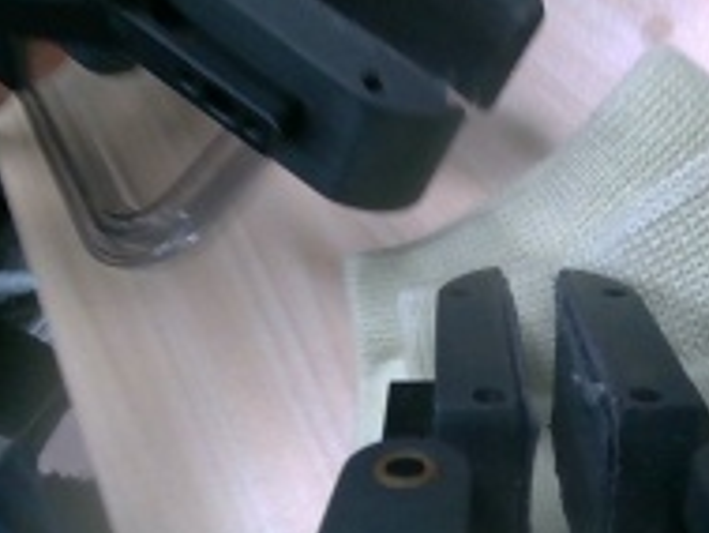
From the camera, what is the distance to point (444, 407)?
7.6 centimetres

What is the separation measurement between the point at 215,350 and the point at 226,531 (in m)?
0.04

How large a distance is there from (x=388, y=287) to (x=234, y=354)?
4.3 centimetres

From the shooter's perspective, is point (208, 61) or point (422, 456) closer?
point (422, 456)

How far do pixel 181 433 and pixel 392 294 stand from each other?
0.06 metres

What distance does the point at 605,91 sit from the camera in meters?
0.15

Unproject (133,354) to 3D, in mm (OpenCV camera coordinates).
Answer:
(-51, 21, 200)

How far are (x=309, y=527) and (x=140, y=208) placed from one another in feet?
0.34

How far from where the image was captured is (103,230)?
0.22 m

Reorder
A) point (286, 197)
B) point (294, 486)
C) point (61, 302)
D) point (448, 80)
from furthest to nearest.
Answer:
point (61, 302) → point (286, 197) → point (294, 486) → point (448, 80)

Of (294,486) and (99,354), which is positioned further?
(99,354)

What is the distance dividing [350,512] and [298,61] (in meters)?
0.06

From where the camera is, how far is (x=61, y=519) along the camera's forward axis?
29.6cm

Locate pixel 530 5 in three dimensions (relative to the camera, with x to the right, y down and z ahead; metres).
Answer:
(0.021, -0.031, 0.097)

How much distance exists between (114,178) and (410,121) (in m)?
0.15

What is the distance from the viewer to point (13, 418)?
0.52 meters

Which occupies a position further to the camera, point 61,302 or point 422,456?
point 61,302

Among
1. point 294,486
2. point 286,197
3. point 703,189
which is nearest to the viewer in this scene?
point 703,189

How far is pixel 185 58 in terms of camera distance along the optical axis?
0.353 feet

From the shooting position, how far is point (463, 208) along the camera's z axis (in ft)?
0.51

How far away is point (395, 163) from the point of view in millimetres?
108

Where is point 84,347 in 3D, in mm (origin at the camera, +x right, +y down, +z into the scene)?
(-66, 20, 212)

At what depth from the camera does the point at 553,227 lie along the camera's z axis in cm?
11.2
